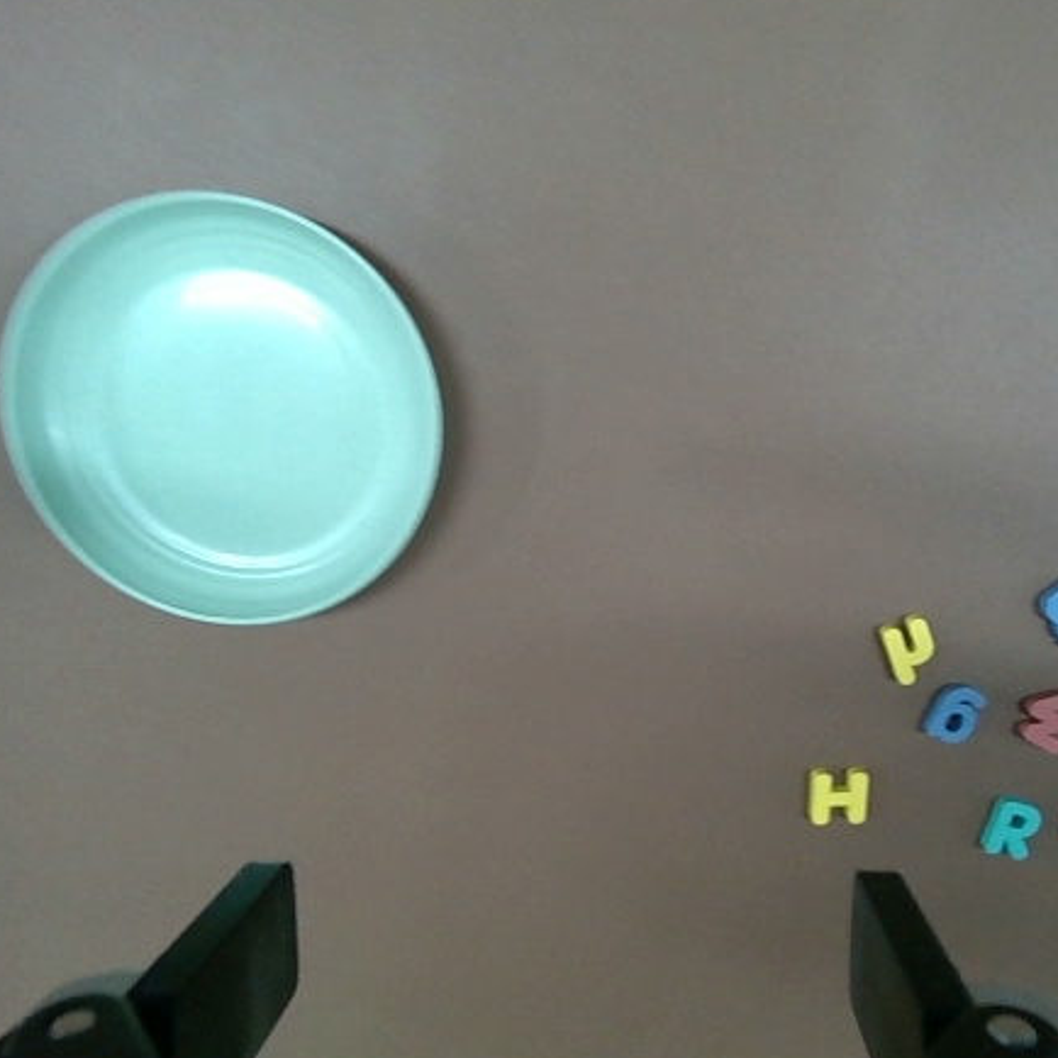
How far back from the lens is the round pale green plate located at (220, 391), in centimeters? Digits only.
45.2
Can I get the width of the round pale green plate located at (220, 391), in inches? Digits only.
7.9
